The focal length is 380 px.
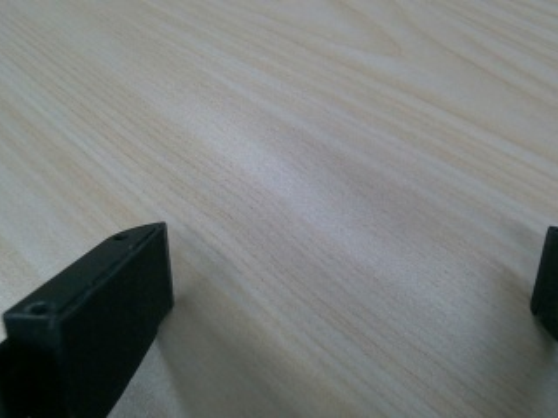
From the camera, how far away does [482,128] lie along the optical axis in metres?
0.117

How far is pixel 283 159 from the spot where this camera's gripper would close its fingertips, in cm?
2.9

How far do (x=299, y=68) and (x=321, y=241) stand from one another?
6.7 centimetres

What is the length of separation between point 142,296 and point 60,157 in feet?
0.253

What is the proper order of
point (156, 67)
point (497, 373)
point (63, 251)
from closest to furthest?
point (497, 373) → point (63, 251) → point (156, 67)

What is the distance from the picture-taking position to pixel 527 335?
0.288ft

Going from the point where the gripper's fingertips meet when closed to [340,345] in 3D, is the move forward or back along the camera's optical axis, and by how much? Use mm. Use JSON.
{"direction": "back", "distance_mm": 20}

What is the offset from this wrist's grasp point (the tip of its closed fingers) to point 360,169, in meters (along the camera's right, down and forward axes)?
(0.006, -0.018, 0.003)

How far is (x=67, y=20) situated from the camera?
0.515 ft

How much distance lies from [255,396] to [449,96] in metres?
0.109

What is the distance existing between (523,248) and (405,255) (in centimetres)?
3.3

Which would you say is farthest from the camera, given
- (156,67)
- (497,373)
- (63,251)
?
(156,67)

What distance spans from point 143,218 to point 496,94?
0.121m

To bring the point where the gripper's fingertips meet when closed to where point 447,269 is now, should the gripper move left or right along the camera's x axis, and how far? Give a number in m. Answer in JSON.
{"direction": "right", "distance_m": 0.026}

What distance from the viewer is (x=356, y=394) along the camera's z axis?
0.282ft

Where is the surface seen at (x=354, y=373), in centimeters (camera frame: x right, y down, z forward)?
(1.8, 3.9, 8.8)

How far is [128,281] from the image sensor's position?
0.216ft

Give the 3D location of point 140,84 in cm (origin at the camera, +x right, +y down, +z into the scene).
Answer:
(-4.8, -4.4, 13.7)

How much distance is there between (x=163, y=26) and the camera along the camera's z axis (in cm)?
15.1

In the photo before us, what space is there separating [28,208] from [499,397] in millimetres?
136

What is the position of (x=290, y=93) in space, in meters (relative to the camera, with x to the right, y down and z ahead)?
(0.004, -0.040, 0.130)

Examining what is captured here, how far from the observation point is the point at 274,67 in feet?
0.447

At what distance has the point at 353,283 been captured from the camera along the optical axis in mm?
98

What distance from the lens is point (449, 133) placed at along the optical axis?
0.385 feet

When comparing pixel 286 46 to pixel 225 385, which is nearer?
pixel 225 385

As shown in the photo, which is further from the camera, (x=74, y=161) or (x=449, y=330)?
(x=74, y=161)

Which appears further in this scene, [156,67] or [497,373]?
[156,67]
